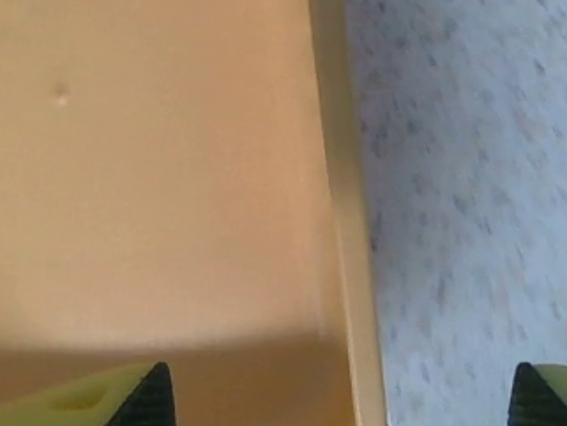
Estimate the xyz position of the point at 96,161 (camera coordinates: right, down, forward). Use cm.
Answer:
(-5.0, -1.4, 19.1)

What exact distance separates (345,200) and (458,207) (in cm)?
3.1

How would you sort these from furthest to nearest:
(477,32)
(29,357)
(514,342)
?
(29,357) → (514,342) → (477,32)

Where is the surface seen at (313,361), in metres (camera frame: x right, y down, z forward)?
(0.009, 0.040, 0.195)

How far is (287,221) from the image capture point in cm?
18.6

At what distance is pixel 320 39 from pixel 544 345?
10.2 cm

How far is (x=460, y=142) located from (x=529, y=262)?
37 mm

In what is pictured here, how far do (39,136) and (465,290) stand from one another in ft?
0.402

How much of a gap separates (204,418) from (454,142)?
0.106 metres

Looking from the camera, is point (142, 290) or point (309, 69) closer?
point (309, 69)

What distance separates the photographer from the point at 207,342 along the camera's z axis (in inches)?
7.86

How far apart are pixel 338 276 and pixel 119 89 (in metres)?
0.077

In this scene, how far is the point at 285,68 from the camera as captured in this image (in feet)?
0.574

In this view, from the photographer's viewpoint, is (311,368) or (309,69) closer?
(309,69)

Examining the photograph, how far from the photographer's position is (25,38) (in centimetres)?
18.4

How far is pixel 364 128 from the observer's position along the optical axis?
0.179 meters

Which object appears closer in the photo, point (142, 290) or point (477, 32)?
point (477, 32)

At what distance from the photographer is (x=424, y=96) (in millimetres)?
175

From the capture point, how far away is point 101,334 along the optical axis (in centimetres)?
20.4

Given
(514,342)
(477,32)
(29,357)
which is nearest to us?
(477,32)

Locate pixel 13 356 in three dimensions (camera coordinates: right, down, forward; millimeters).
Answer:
(-78, 41, 210)

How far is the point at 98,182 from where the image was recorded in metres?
0.192

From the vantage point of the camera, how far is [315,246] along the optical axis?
0.186 metres
